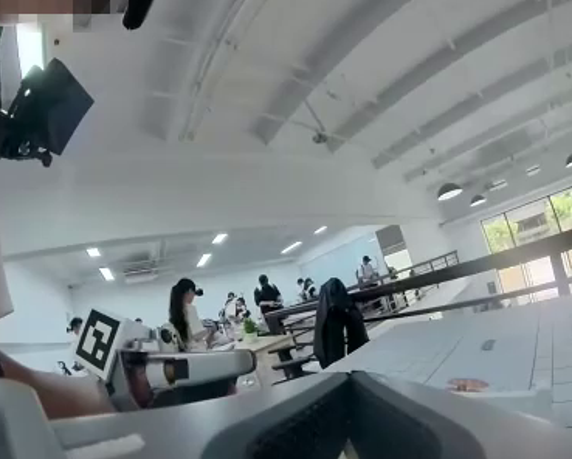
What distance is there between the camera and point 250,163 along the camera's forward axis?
12.430 feet

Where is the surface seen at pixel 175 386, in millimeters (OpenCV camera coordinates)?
(-110, 139, 190)

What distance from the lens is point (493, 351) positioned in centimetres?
48.3

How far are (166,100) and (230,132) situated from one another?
1.11m

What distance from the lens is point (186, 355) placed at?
205 millimetres

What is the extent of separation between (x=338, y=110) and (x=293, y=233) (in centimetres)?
275.4

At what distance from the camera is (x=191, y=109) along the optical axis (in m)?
2.72

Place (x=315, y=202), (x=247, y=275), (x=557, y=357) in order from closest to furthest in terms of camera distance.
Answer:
(x=557, y=357) < (x=315, y=202) < (x=247, y=275)

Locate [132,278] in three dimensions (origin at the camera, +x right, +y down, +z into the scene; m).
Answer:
(-3.705, 1.046, 5.362)

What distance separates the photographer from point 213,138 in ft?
11.70

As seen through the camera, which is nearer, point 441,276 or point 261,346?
point 441,276

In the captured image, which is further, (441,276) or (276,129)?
(276,129)

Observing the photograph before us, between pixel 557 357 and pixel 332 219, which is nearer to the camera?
pixel 557 357

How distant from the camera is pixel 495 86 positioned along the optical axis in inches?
110.85

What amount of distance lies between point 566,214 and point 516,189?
1.40 metres

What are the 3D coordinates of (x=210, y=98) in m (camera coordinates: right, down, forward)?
(-0.911, -1.482, 2.614)

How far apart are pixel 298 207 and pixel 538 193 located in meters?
5.73

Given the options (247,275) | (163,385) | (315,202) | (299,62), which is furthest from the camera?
(247,275)

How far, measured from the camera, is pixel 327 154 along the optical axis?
14.914 feet

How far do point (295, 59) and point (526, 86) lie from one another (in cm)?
390.9

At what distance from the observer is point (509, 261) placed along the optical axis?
2.587 ft

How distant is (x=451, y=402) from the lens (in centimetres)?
5.2

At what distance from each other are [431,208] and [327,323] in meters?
5.28
